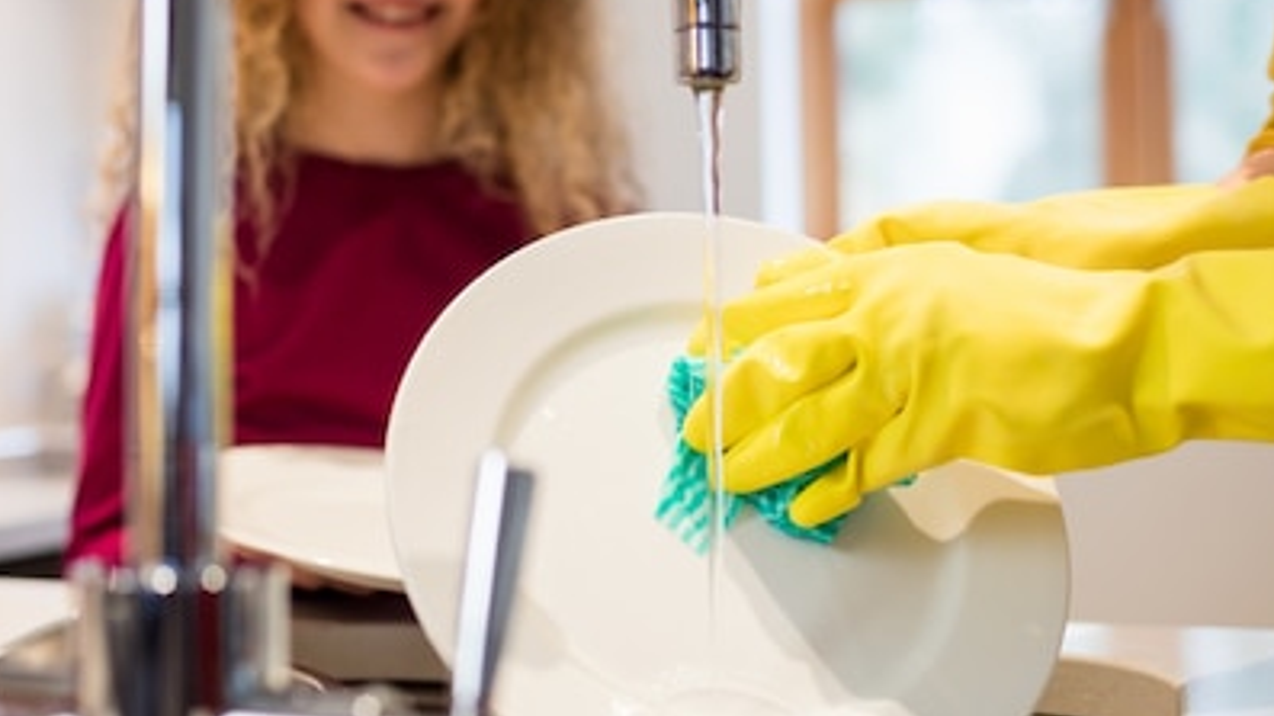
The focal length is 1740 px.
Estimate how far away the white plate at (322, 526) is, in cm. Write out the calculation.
Edge pixels: (220, 517), (389, 517)
Physical size: about 10.0 cm
Size in pixels = 389 - 220 = 169 px
Distance from the camera = focal length * physical size / size in pixels = 1740 * 10.0 / 169 = 103.0 cm
